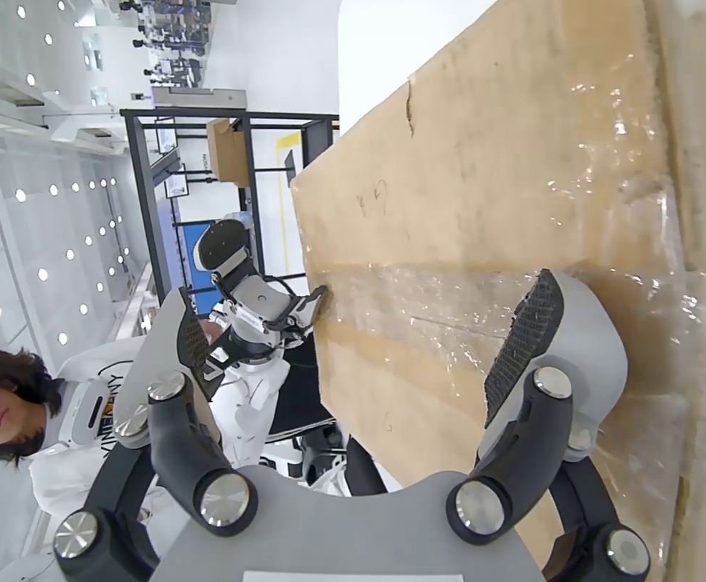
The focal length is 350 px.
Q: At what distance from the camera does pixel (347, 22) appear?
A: It's roughly 48.5 cm from the lens.
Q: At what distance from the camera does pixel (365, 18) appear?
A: It's roughly 44.5 cm from the lens.
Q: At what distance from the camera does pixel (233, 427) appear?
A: It's roughly 47.0 cm from the lens.
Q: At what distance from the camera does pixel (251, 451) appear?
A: It's roughly 51.6 cm from the lens.
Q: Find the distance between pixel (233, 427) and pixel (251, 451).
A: Approximately 7.1 cm.
